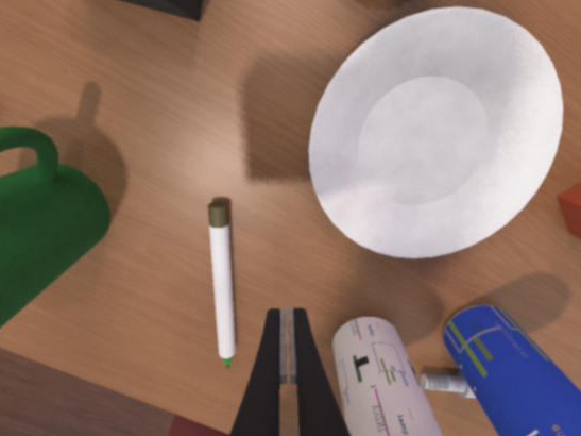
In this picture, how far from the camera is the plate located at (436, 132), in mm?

200 mm

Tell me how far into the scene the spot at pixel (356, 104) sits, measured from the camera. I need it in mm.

187 mm

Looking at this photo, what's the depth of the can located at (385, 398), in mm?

191 mm

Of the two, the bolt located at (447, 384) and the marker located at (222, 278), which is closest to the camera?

the marker

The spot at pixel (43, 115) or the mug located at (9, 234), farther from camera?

the spot at pixel (43, 115)

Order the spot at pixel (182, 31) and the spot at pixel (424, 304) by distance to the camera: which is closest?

the spot at pixel (182, 31)

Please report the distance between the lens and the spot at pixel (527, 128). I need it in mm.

191 mm

